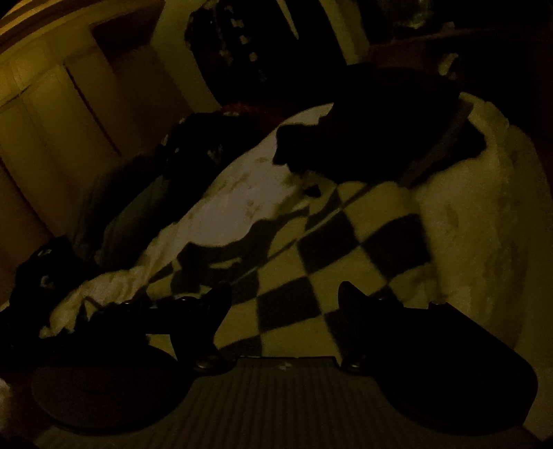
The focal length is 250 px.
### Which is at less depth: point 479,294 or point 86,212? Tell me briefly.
Closer: point 479,294

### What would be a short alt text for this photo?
Robot gripper facing a rumpled checkered cloth

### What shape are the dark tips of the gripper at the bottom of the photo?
They are blocky, with small squared-off prongs sticking up.

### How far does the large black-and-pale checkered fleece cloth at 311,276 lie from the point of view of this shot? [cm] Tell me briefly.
Roughly 20.1cm from the viewpoint.

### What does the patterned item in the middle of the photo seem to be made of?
Soft fabric

